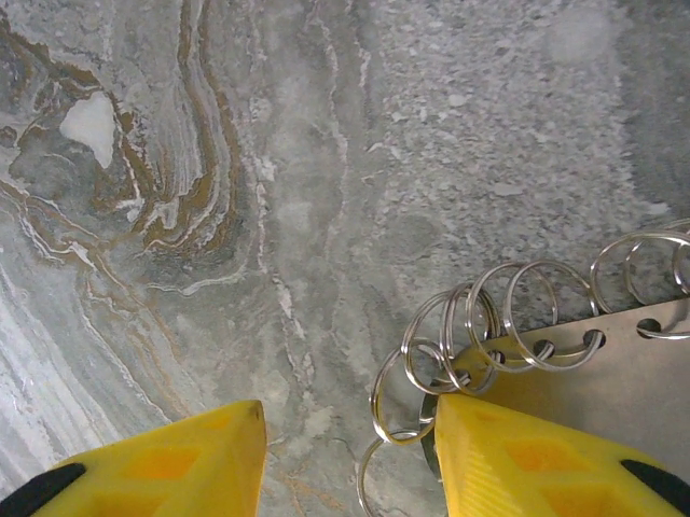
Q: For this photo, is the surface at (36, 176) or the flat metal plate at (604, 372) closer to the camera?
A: flat metal plate at (604, 372)
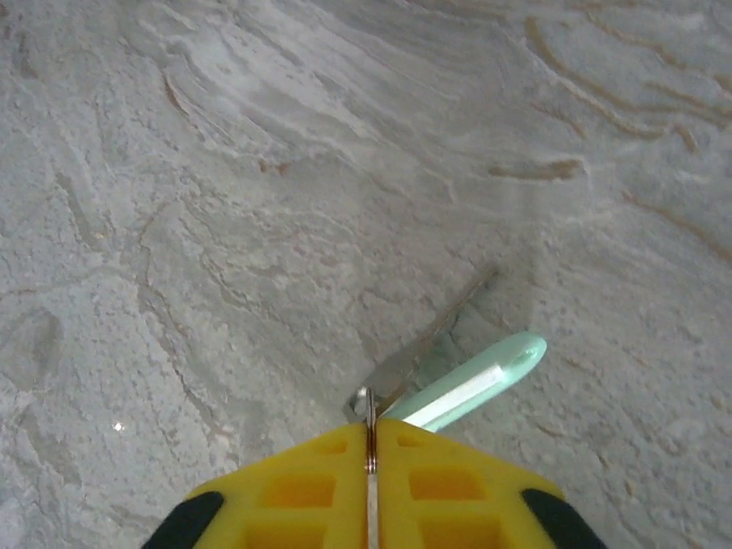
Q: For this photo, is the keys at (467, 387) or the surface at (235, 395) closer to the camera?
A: keys at (467, 387)
